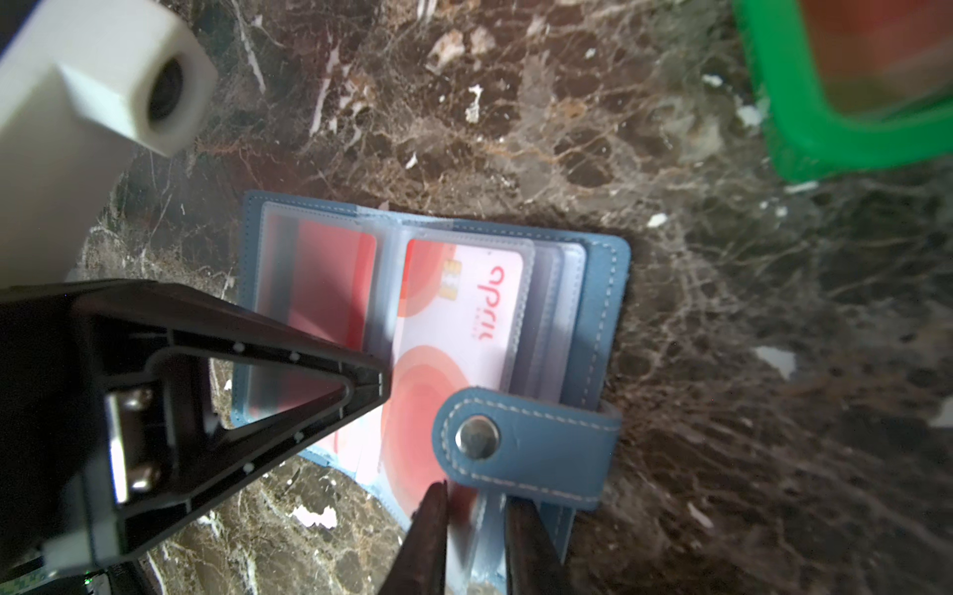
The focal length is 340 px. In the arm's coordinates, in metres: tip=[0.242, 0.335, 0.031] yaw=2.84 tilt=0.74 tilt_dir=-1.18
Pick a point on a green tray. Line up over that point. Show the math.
Green tray: pixel (822, 143)
Going straight down, the gripper lands at: (473, 497)
Error right in the picture ≈ 0.069 m
Error up in the picture ≈ 0.068 m
Picture right, in the arm's axes = (cos(yaw), sin(yaw)) = (cos(2.84), sin(2.84)) = (-0.955, 0.297)
Picture up, in the arm's axes = (-sin(yaw), cos(yaw)) = (-0.297, -0.955)
Move = error right × picture right + error up × picture up = 0.069 × (-0.955, 0.297) + 0.068 × (-0.297, -0.955) = (-0.086, -0.044) m
New position = tip + move = (0.242, 0.335) + (-0.086, -0.044) = (0.156, 0.291) m
Distance to move = √((-0.086)² + (-0.044)²) = 0.097 m
Lined up before moving (within 0.02 m)? 0.097 ≥ 0.02, so no
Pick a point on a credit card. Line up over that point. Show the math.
Credit card: pixel (458, 304)
Going straight down, the gripper lands at: (473, 497)
Error right in the picture ≈ -0.011 m
Error up in the picture ≈ 0.053 m
Picture right, in the arm's axes = (cos(yaw), sin(yaw)) = (cos(2.84), sin(2.84)) = (-0.955, 0.297)
Picture up, in the arm's axes = (-sin(yaw), cos(yaw)) = (-0.297, -0.955)
Move = error right × picture right + error up × picture up = -0.011 × (-0.955, 0.297) + 0.053 × (-0.297, -0.955) = (-0.005, -0.054) m
New position = tip + move = (0.242, 0.335) + (-0.005, -0.054) = (0.237, 0.281) m
Distance to move = √((-0.005)² + (-0.054)²) = 0.054 m
Lined up before moving (within 0.02 m)? 0.054 ≥ 0.02, so no
